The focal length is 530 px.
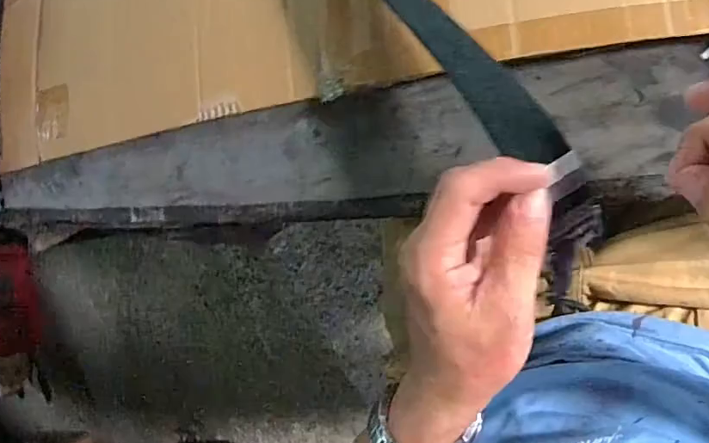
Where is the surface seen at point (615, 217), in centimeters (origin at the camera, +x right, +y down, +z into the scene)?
(24.2, 0.0, 45.4)

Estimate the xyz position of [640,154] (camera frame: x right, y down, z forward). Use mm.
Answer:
(167, -38, 278)

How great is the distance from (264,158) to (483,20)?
0.623 feet

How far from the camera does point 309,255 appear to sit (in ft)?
4.333

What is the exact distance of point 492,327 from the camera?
0.235 meters

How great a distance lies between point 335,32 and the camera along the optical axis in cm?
34.5

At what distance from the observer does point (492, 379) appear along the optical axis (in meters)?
0.246

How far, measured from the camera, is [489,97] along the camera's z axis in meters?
0.250

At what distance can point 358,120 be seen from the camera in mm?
358

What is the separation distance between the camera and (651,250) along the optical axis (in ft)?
1.455

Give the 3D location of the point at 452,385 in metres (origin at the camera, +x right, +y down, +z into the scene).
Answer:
(0.043, 0.080, 0.248)

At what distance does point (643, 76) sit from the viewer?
0.905 feet

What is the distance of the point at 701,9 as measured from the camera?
23.7cm
